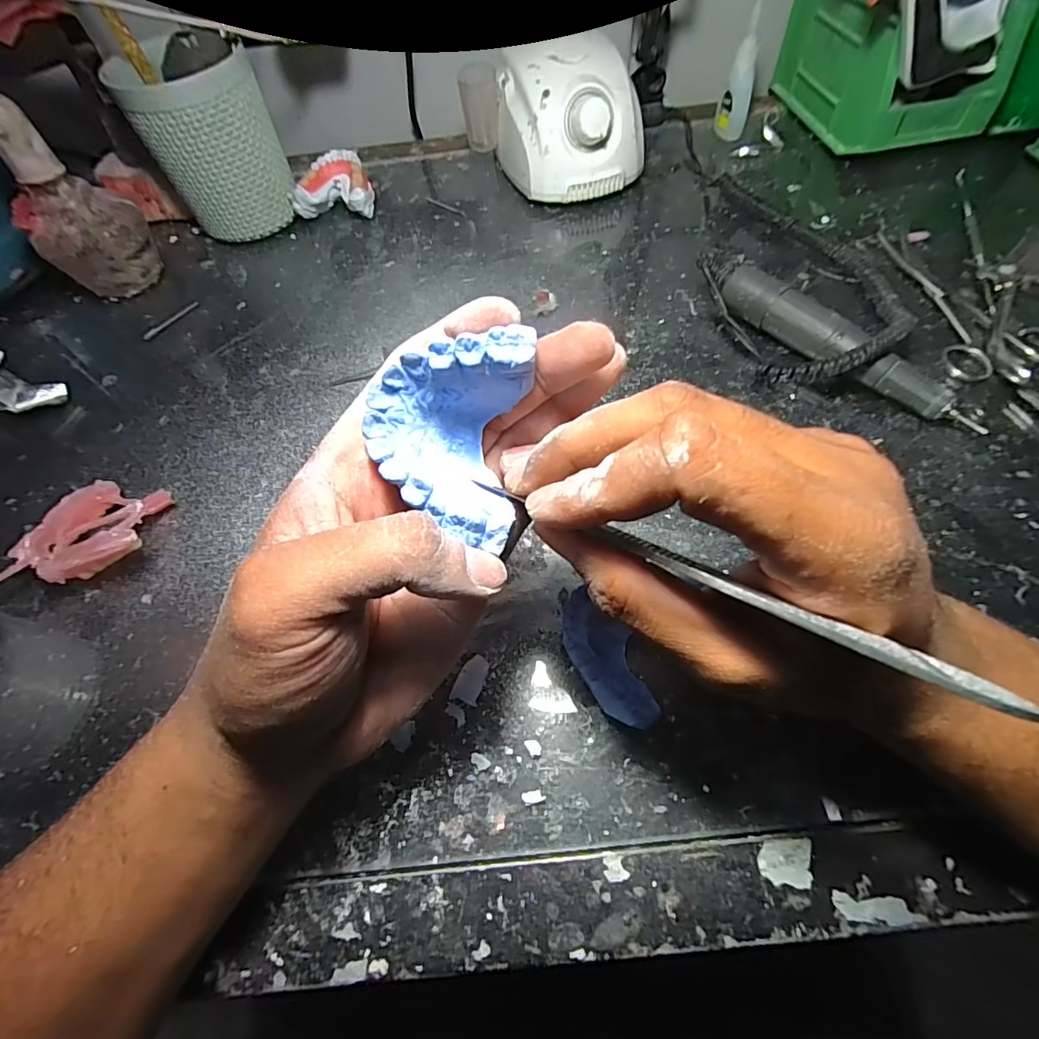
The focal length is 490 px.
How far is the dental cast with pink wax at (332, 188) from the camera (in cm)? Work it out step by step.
Endpoints: (290, 195), (375, 195)
Physical size: about 7.2 cm
Size in pixels = 375 - 290 = 85 px
Distance from the camera = focal length * physical size / size in pixels = 490 * 7.2 / 85 = 41.5 cm
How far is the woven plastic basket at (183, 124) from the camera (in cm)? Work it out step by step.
Endpoints: (150, 39), (279, 232)
Physical size: about 18.1 cm
Size in pixels = sqrt((279 - 150)^2 + (232 - 39)^2) = 232 px
Distance from the camera = focal length * physical size / size in pixels = 490 * 18.1 / 232 = 38.2 cm
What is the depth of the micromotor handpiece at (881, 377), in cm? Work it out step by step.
Endpoints: (721, 275), (986, 433)
Physical size: about 18.5 cm
Size in pixels = sqrt((986 - 721)^2 + (433 - 275)^2) = 309 px
Distance from the camera = focal length * physical size / size in pixels = 490 * 18.5 / 309 = 29.3 cm
